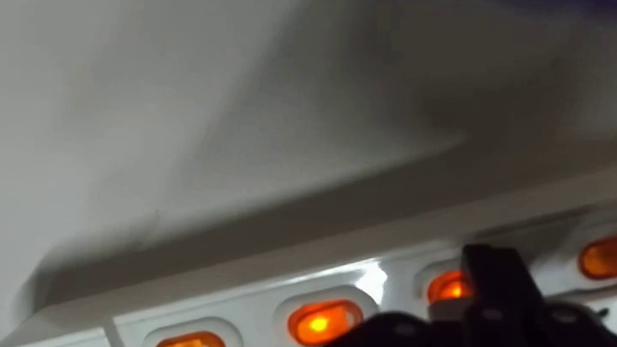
If you stretched a string from point 20,237 straight to point 518,128, how long would it be?
(a) 173 millimeters (b) 114 millimeters
(a)
Depth estimate for point 518,128, please.
(a) 418 millimeters (b) 90 millimeters (c) 195 millimeters (d) 42 millimeters
(c)
From the camera's point of view, is point 511,298 more than 200 millimeters away?
(a) Yes (b) No
(b)
how far away is point 329,201 from the camera in this shot
(a) 374 millimeters (b) 209 millimeters (c) 669 millimeters
(b)
So how far away from us is point 20,237 in this picture?
(a) 229 millimeters (b) 391 millimeters (c) 134 millimeters (d) 79 millimeters
(a)
